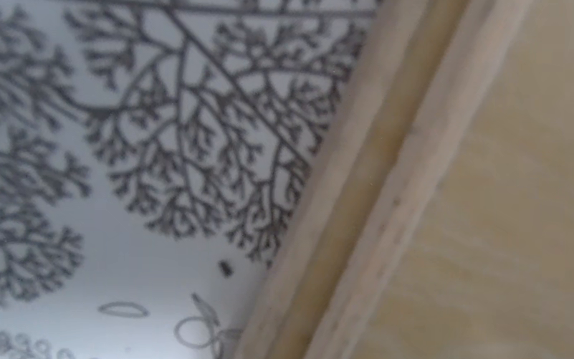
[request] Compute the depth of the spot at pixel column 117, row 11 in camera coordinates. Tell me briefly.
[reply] Around 6.2 cm.
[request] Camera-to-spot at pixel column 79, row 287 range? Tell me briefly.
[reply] About 7.5 cm.
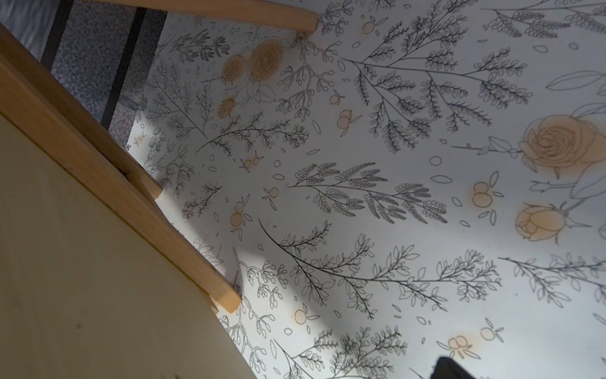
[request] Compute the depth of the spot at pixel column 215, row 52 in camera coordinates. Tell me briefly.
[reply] Around 34.5 cm.
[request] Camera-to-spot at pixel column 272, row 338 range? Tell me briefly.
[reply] About 23.5 cm.
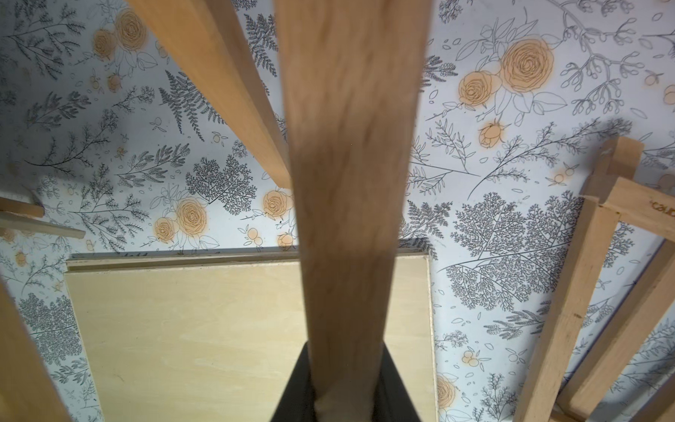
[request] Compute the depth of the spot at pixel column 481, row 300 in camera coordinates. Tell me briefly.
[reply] Around 24.4 cm.
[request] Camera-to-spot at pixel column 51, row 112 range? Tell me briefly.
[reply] About 31.4 cm.
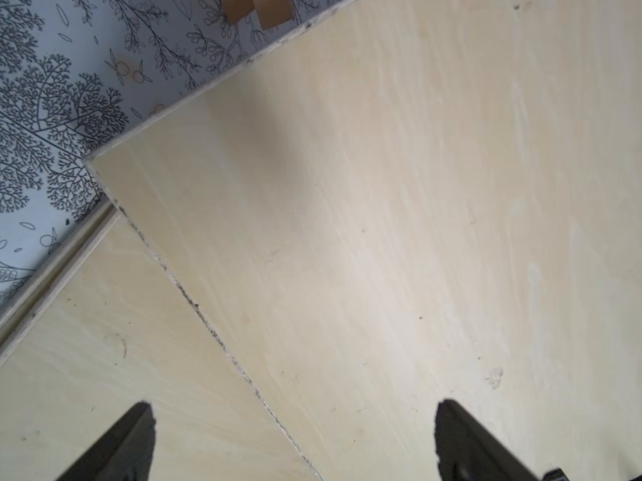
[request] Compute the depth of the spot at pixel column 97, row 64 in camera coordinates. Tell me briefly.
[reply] Around 16.8 cm.
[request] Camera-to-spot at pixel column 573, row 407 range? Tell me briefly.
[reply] About 23.3 cm.
